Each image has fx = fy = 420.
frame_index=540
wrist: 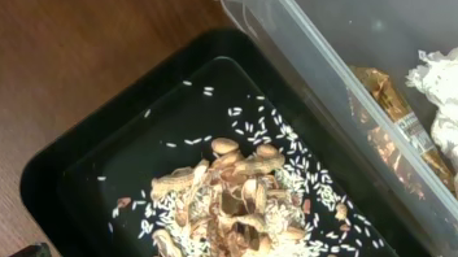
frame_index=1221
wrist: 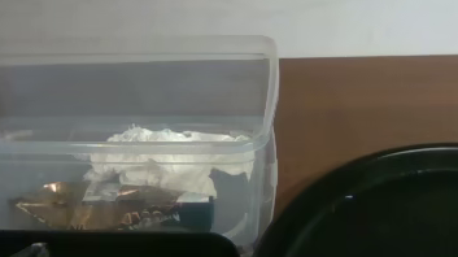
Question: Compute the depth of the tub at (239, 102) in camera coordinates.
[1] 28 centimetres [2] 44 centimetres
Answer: 2

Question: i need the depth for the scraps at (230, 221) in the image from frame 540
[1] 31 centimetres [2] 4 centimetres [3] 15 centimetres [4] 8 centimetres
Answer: 1

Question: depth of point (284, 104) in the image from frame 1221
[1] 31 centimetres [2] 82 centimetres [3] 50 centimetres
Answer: 3

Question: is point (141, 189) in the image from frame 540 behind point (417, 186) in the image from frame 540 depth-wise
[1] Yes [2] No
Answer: 1

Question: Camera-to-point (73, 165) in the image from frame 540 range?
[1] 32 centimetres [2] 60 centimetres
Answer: 1

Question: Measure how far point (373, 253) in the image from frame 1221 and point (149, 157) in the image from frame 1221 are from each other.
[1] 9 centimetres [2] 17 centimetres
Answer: 2

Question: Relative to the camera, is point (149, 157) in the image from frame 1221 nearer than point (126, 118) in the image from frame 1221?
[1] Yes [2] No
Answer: 1

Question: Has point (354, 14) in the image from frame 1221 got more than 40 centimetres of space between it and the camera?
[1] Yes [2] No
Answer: 1

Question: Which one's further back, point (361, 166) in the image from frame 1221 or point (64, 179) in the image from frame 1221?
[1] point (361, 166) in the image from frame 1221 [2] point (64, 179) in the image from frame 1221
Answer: 1

